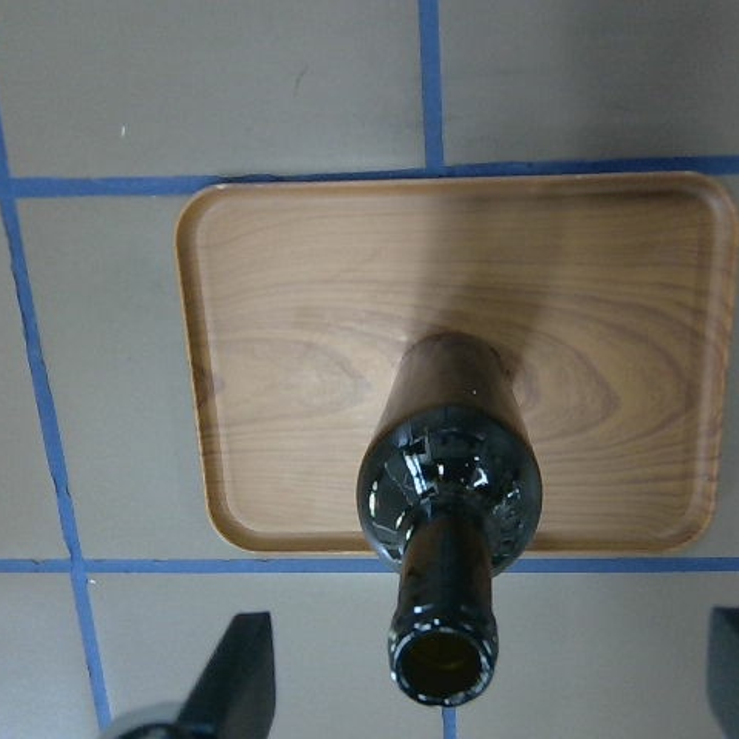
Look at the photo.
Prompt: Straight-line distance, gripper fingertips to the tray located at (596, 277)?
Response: 28.1 cm

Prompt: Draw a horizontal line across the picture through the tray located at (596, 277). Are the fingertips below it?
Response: yes

